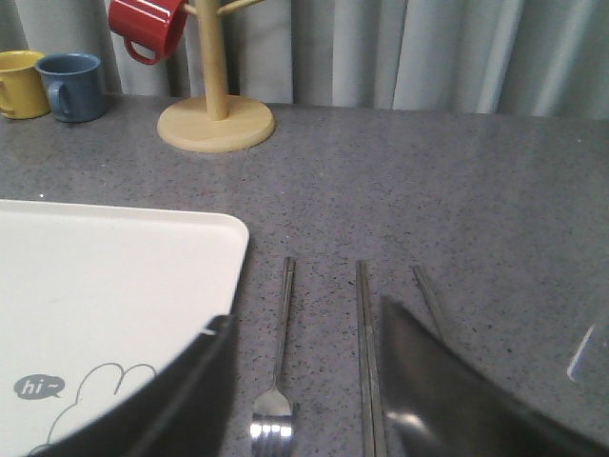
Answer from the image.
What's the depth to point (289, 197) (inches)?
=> 19.1
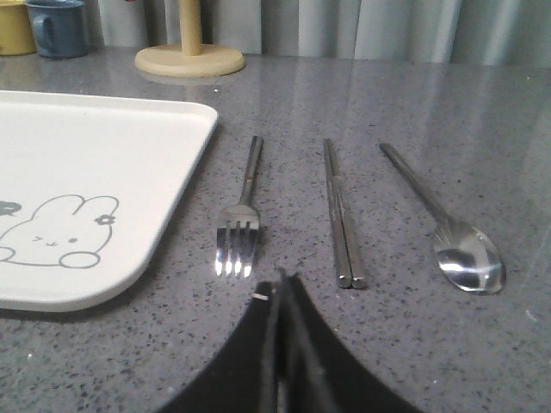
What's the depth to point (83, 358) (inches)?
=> 6.9
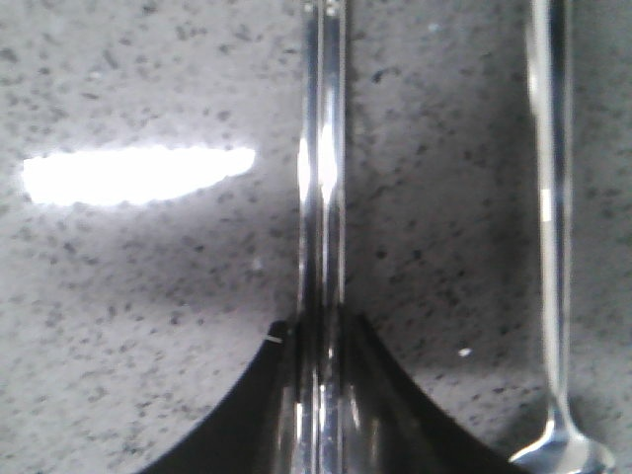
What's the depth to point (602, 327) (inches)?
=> 4.9
